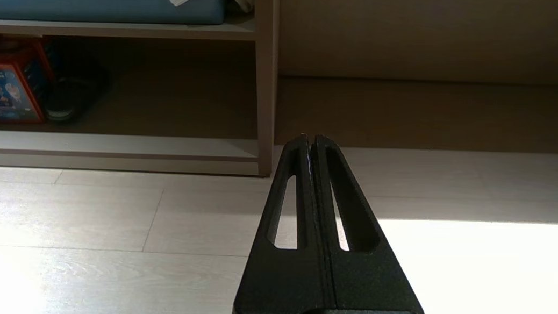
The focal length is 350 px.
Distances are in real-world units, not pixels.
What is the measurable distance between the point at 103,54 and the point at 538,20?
1509 mm

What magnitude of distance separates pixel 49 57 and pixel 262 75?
0.71 metres

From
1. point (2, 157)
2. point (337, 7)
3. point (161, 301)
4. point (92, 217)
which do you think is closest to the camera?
point (161, 301)

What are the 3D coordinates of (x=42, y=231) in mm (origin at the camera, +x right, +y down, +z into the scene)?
(-581, 183, 854)

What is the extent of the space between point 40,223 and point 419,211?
3.157 ft

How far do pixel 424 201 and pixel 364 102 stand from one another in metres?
0.44

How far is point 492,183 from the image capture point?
979 mm

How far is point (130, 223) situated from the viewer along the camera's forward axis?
87.4 centimetres

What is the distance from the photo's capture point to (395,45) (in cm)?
123.4

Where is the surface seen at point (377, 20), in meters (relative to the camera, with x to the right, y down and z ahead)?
(0.331, -0.460, 1.176)

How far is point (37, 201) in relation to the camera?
0.92m

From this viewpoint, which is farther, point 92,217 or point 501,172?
point 501,172

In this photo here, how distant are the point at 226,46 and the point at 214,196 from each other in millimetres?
562

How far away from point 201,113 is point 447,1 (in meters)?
0.86

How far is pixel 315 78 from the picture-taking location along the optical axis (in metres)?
1.33

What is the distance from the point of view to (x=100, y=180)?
3.173ft

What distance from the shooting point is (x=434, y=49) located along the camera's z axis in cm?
123.6

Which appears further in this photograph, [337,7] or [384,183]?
[337,7]

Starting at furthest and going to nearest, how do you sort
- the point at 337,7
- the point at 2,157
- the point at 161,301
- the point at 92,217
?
the point at 337,7 → the point at 2,157 → the point at 92,217 → the point at 161,301

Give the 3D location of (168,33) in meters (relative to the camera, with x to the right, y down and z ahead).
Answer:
(-0.219, -0.247, 0.697)

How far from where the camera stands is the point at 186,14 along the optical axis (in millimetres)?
686

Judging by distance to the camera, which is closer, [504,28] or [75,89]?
[75,89]

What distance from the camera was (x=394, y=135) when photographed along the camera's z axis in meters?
1.12
